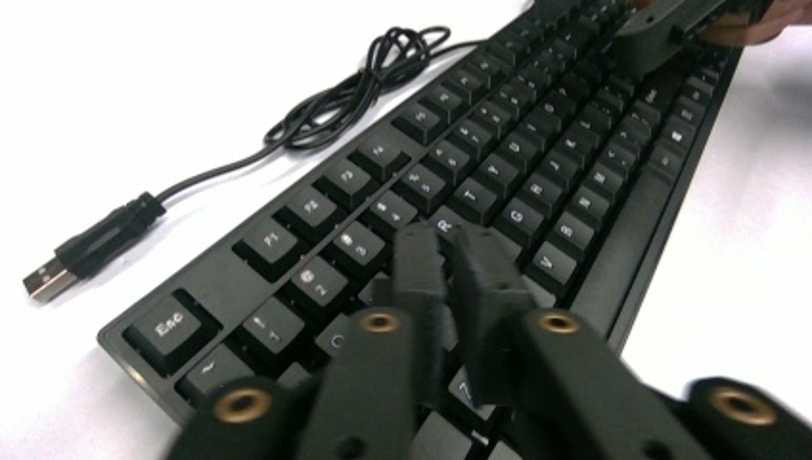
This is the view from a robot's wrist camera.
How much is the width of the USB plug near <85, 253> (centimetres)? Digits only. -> 1.2
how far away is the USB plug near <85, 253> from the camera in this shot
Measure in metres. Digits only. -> 0.136
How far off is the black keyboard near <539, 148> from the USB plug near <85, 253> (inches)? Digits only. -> 7.1
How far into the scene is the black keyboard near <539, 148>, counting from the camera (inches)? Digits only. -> 7.5
